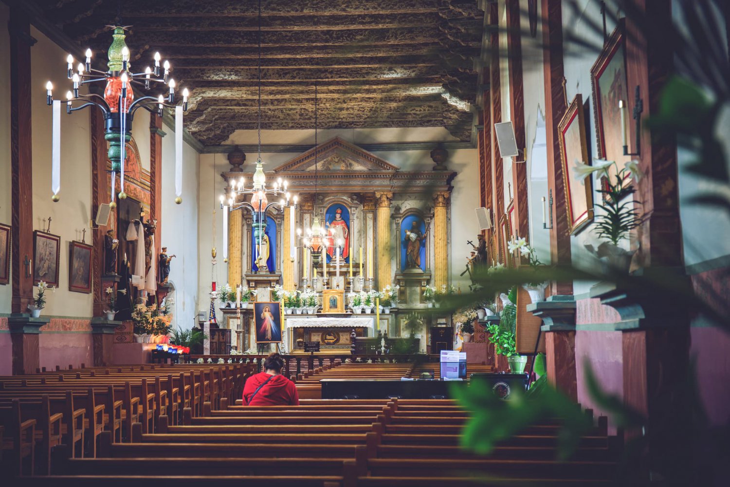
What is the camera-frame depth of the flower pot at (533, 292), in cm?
675.4
